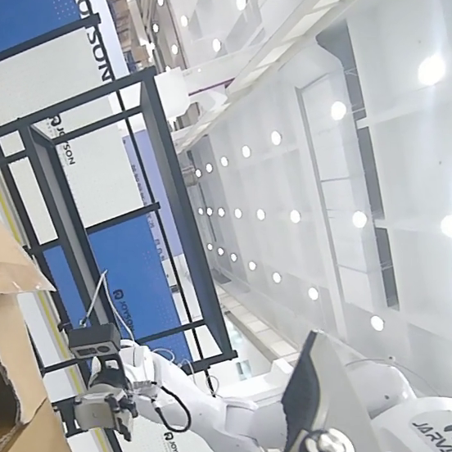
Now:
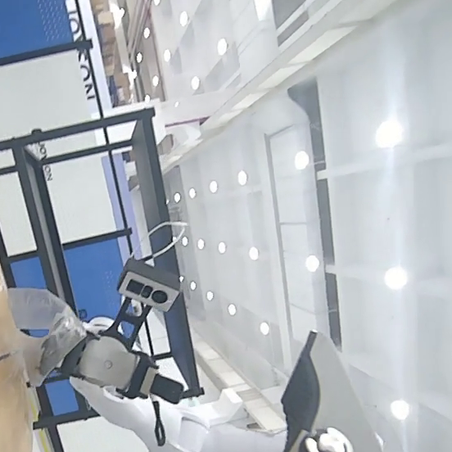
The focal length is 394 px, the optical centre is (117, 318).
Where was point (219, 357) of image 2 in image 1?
[267, 328]
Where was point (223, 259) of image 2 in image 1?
[264, 226]
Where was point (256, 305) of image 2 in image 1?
[302, 270]
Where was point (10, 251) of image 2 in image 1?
[43, 240]
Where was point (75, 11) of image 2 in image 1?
out of view
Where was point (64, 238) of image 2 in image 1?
[87, 222]
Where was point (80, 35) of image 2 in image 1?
[87, 11]
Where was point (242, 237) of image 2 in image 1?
[281, 201]
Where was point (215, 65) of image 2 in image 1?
[236, 22]
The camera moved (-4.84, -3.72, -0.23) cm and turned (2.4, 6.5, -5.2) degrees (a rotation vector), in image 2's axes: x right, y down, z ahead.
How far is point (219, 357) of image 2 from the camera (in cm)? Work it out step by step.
Same point in image 1: (267, 328)
Lens distortion: small
Without the rotation = (267, 328) rotated by (-2.4, -6.5, 5.2) degrees = (216, 355)
Shift in x = 216 - 219 = -3 px, too small to triangulate
Depth by eye ≈ 657.9 cm
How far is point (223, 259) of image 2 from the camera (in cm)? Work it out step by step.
Same point in image 1: (264, 226)
Lens distortion: small
Without the rotation = (264, 226) rotated by (-2.4, -6.5, 5.2) degrees = (221, 257)
Shift in x = 221 - 223 = -2 px, too small to triangulate
Depth by eye ≈ 635.5 cm
